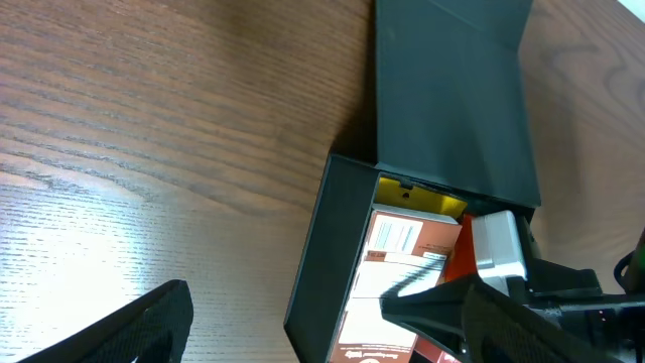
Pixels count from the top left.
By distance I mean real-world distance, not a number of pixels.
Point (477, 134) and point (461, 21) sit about 12.5 cm from each other.
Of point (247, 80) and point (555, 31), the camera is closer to point (247, 80).
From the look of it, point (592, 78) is 43.8 cm from the camera.
